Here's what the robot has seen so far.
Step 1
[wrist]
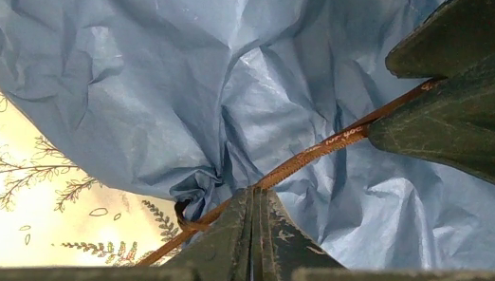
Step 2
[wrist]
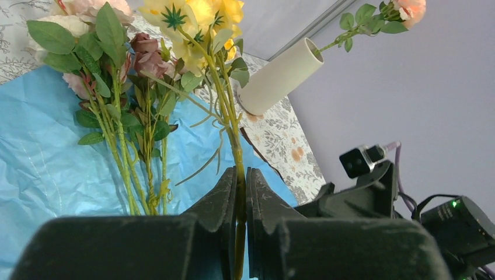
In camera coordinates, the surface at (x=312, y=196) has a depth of 69.5 cm.
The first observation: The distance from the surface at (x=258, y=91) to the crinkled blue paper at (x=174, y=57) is 3.4 cm.
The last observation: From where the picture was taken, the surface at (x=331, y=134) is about 80.6 cm away.
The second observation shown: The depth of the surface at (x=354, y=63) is 75.2 cm.
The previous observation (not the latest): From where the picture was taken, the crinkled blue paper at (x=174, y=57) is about 15.4 cm away.
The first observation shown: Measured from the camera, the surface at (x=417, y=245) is 17.0 cm away.
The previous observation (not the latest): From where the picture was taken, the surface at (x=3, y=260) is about 19.5 cm away.
